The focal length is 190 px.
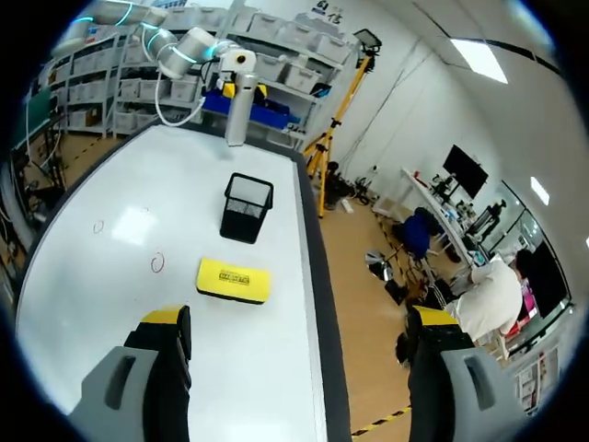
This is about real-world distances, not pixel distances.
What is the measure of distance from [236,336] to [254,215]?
191mm

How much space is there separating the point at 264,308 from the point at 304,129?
6.627ft

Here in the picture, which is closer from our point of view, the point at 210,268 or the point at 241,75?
the point at 210,268

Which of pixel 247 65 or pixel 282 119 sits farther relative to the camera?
pixel 282 119

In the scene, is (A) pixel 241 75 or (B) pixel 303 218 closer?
(A) pixel 241 75

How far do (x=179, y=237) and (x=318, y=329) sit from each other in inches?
11.44

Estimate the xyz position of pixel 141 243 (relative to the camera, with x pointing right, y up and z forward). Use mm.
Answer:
(-271, -31, 251)

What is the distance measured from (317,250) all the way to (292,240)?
6.1 cm

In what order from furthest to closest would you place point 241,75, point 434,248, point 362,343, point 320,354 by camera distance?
point 434,248 > point 362,343 > point 241,75 > point 320,354

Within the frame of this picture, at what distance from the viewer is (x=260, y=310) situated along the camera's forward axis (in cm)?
27.5

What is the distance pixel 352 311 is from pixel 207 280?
1292 mm

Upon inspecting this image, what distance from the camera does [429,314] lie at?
7.4 cm

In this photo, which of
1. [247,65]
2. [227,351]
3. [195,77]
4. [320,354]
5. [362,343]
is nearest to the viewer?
[227,351]

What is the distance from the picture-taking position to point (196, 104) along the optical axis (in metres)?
1.429

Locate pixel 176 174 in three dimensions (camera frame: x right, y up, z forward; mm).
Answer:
(-303, 126, 398)

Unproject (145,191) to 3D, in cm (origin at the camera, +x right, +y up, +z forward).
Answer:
(-33.4, 7.3, 32.1)

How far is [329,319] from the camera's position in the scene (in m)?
0.314

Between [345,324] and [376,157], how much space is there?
237.4cm

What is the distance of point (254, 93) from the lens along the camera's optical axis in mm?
350

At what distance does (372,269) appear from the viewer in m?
1.708

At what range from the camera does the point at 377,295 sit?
4.948 ft

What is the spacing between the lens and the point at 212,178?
17.44 inches

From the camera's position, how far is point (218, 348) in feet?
0.681
